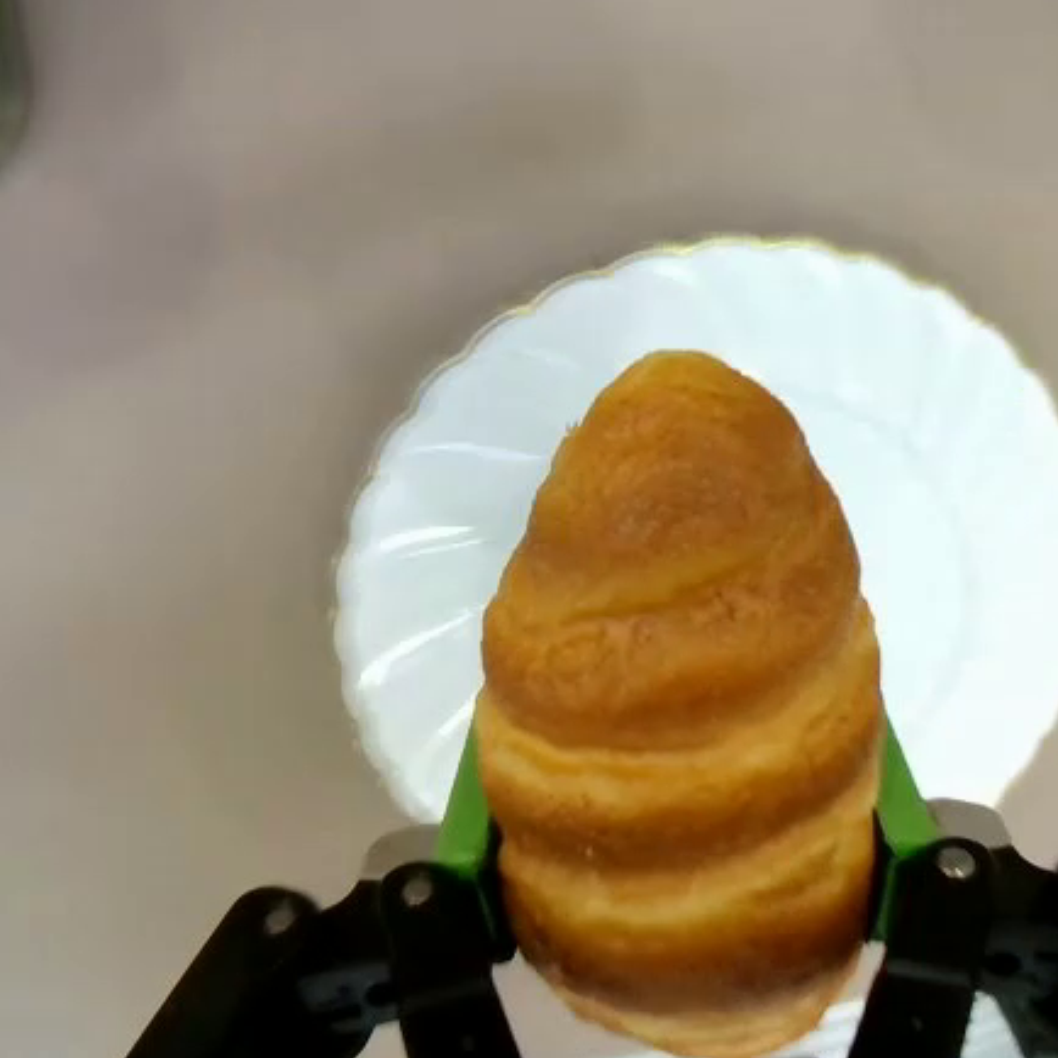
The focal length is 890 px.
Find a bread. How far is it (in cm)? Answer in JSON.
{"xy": [681, 722], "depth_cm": 9.9}
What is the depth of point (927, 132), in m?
0.208
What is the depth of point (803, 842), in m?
0.101
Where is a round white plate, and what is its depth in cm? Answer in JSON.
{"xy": [947, 454], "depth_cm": 23.0}
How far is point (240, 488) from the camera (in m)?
0.231
